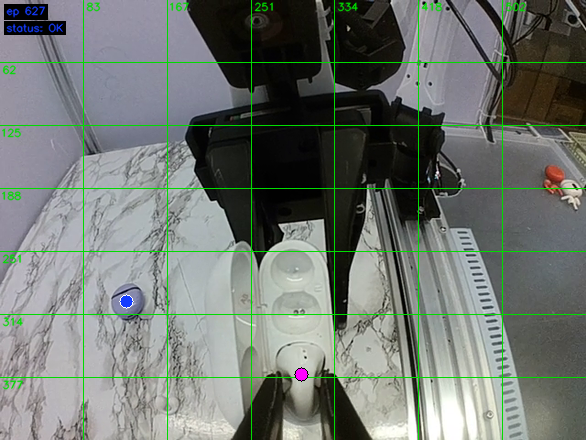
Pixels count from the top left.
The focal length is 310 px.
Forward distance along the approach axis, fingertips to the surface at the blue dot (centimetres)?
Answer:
22.4cm.
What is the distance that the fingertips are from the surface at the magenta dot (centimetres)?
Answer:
0.5cm.
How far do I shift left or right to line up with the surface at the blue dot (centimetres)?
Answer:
Left 23.0cm.
